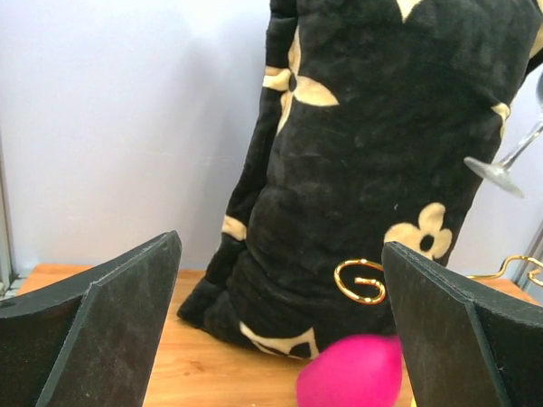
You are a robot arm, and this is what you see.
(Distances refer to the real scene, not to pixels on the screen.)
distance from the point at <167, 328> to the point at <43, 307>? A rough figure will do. 54 cm
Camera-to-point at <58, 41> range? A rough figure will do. 52 cm
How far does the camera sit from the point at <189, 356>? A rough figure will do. 53 cm
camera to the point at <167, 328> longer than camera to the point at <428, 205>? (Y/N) Y
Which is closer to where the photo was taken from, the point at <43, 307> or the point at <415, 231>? the point at <43, 307>
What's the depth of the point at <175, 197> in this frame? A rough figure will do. 66 cm
